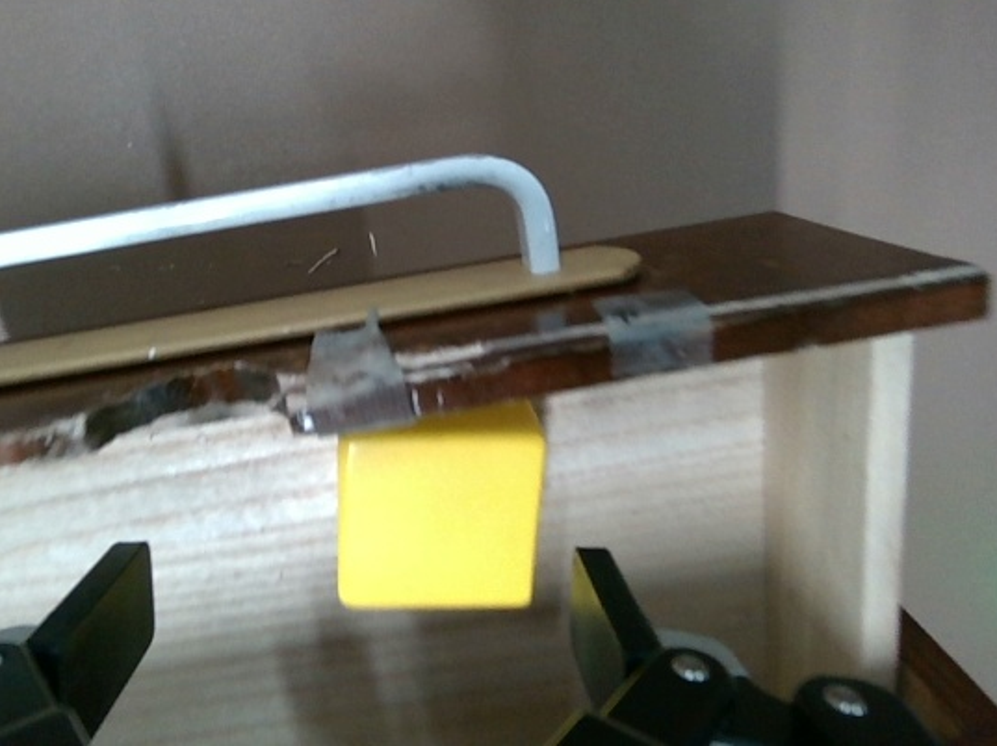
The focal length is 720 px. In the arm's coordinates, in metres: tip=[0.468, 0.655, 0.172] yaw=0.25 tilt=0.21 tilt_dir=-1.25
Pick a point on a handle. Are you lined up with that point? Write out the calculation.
Handle: pixel (190, 227)
Where the gripper would land: (370, 545)
Gap right in the image ≈ -0.040 m
Gap up in the image ≈ 0.073 m
Image right, in the arm's axes = (cos(yaw), sin(yaw)) = (cos(0.25), sin(0.25)) = (0.969, 0.247)
Image up, in the arm's axes = (-sin(yaw), cos(yaw)) = (-0.247, 0.969)
Move = gap right * image right + gap up * image up = -0.040 * (0.969, 0.247) + 0.073 * (-0.247, 0.969) = (-0.057, 0.061) m
Goal = tip + move = (0.468, 0.655) + (-0.057, 0.061) = (0.411, 0.716) m
Distance to move = sqrt((-0.057)^2 + 0.061^2) = 0.083 m
Lined up (within 0.02 m)? 0.083 >= 0.02, so no
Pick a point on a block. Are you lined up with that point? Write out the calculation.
Block: pixel (439, 507)
Where the gripper would land: (370, 545)
Gap right in the image ≈ 0.016 m
Gap up in the image ≈ 0.010 m
Image right, in the arm's axes = (cos(yaw), sin(yaw)) = (cos(0.25), sin(0.25)) = (0.969, 0.247)
Image up, in the arm's axes = (-sin(yaw), cos(yaw)) = (-0.247, 0.969)
Move = gap right * image right + gap up * image up = 0.016 * (0.969, 0.247) + 0.010 * (-0.247, 0.969) = (0.013, 0.014) m
Goal = tip + move = (0.468, 0.655) + (0.013, 0.014) = (0.481, 0.669) m
Distance to move = sqrt(0.013^2 + 0.014^2) = 0.019 m
Lined up (within 0.02 m)? 0.019 < 0.02, so yes
